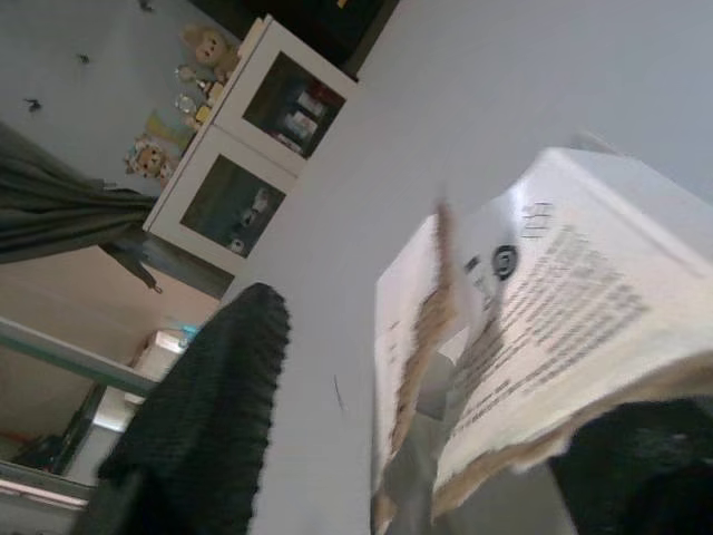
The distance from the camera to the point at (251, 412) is 3 inches.
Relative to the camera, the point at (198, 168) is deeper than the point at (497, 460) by 43 inches.
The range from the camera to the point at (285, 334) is 4 inches.
